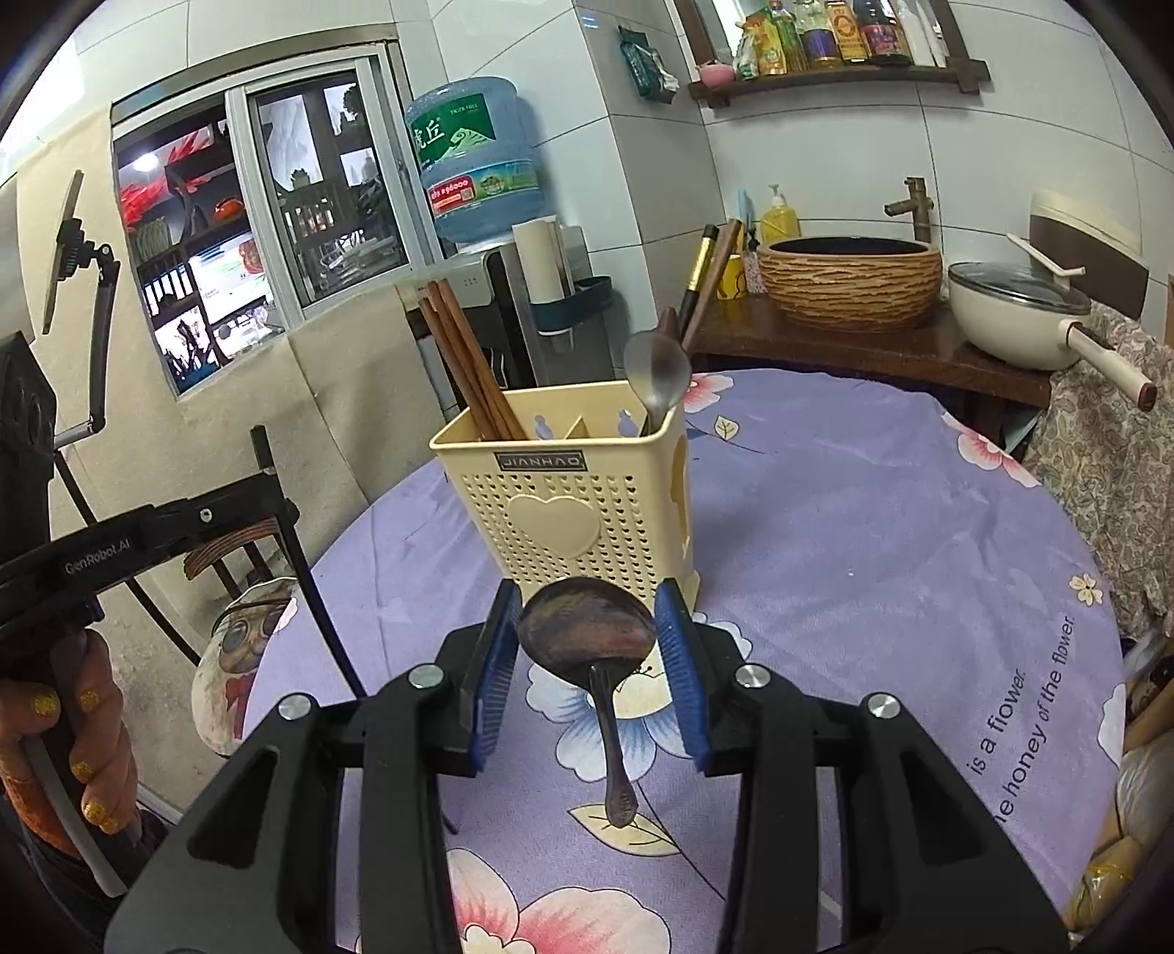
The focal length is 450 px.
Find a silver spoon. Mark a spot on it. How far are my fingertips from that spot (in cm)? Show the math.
Where the fingertips would meet: at (589, 598), depth ~ 12.9 cm
Silver spoon: at (655, 371), depth ~ 21.8 cm
Forward = object depth - fingertip depth = 21.8 - 12.9 = 8.9 cm
Right of the fingertips ~ 3.3 cm
Down from the fingertips ~ -8.7 cm
Distance = sqrt(forward**2 + right**2 + down**2) = sqrt(8.9**2 + 3.3**2 + (-8.7)**2) = 12.9 cm
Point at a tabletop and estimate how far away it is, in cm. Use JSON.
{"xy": [844, 529], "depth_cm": 31.6}
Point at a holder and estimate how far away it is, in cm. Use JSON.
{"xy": [569, 507], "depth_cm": 24.8}
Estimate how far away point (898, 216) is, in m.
0.74
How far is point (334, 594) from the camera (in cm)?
40.7
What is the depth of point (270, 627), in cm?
54.1
